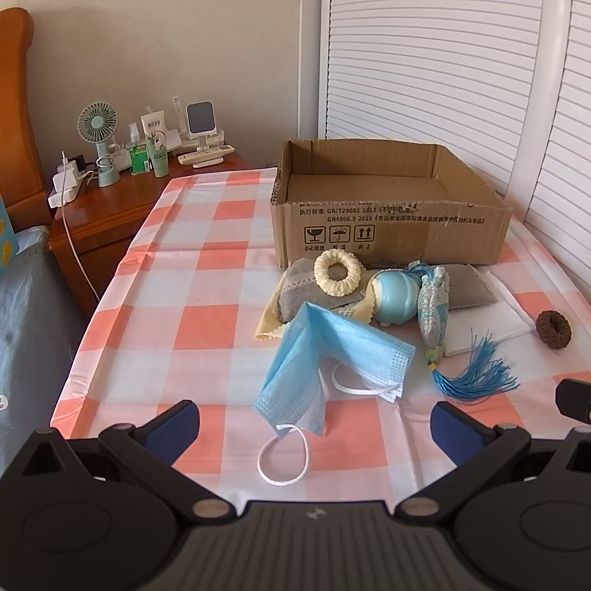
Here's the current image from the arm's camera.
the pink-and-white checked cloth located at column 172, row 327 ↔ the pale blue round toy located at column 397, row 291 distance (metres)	0.206
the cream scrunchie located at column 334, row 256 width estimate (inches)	1.7
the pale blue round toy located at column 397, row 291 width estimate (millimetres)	36
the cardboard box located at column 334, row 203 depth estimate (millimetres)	319
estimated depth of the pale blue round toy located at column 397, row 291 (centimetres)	29.0
